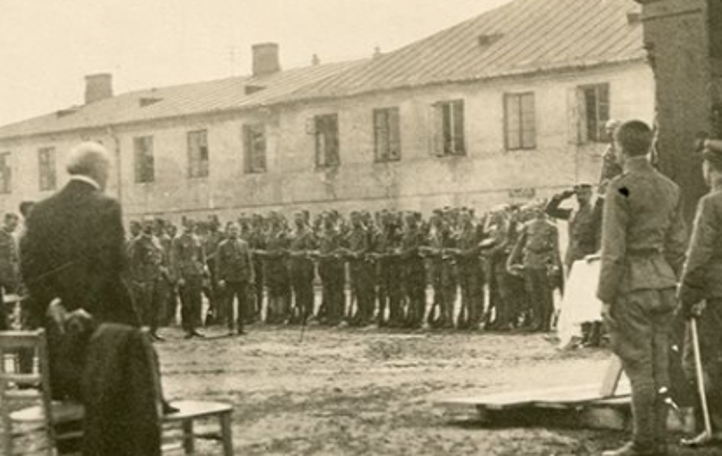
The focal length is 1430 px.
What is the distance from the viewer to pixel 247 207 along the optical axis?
1554 inches

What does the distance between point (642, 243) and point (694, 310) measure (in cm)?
76

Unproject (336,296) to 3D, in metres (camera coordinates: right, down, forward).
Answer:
(-0.40, 1.11, 23.20)

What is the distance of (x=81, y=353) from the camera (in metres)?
7.20

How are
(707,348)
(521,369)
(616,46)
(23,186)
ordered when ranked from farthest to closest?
(23,186), (616,46), (521,369), (707,348)

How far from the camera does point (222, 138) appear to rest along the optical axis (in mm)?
39919

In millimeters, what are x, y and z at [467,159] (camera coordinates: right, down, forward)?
(2551, -1636, 34658)

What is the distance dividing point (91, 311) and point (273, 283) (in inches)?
649

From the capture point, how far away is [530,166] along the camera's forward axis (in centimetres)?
3381

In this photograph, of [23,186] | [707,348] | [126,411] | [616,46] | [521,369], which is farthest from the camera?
[23,186]

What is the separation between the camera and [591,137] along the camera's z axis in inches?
1285

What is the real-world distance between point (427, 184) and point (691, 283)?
26729 mm

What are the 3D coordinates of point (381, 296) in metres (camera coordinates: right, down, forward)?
(0.32, 1.06, 22.22)

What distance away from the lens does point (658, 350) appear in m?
8.42

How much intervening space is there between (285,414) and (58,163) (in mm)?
30309

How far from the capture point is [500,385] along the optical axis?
12.9 metres

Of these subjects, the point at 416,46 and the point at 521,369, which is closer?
the point at 521,369

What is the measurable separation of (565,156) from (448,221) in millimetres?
11960

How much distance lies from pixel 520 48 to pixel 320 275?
41.9 feet

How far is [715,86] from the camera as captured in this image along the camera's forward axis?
9212 millimetres

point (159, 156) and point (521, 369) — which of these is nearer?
point (521, 369)

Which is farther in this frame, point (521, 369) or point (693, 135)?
point (521, 369)

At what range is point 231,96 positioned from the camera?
40.9 metres
